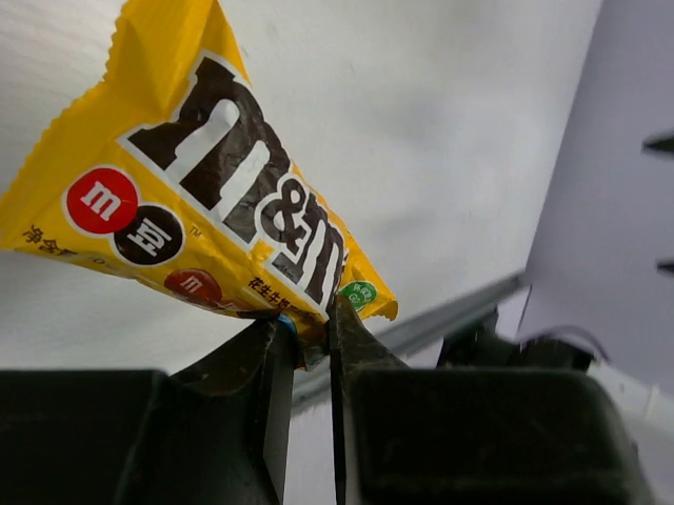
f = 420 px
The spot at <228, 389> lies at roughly 66 millimeters from the camera.
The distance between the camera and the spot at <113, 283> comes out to 175 millimeters.
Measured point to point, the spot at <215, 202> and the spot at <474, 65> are 356 millimeters apart.
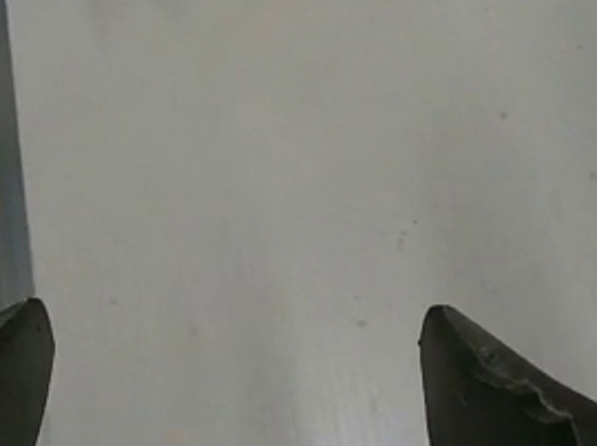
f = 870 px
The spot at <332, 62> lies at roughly 334 millimeters from the camera.
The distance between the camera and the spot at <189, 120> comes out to 350 millimeters.
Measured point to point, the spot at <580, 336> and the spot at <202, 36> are 189 millimeters apart.
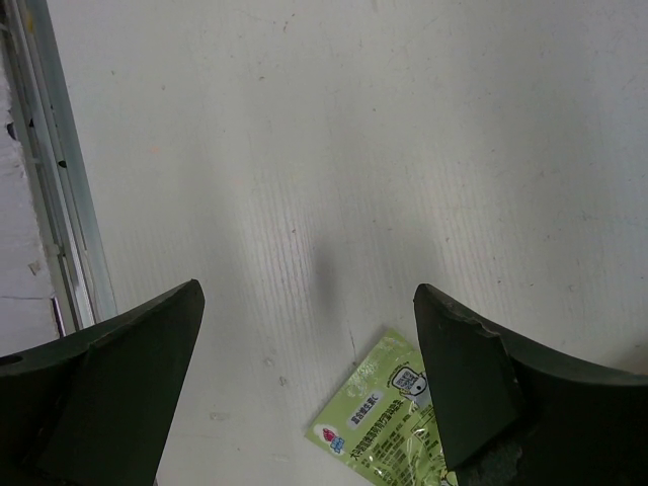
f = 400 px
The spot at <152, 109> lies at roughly 255 millimeters from the camera.
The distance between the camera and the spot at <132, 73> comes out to 256 millimeters.
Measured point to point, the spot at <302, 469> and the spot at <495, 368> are 215 millimeters apart.
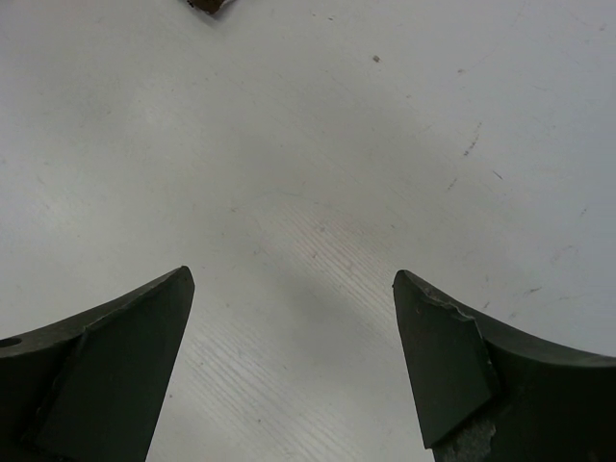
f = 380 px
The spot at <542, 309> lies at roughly 296 millimeters from the camera.
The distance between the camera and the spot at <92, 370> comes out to 82 millimeters.
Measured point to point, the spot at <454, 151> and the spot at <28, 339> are 313 millimeters apart.
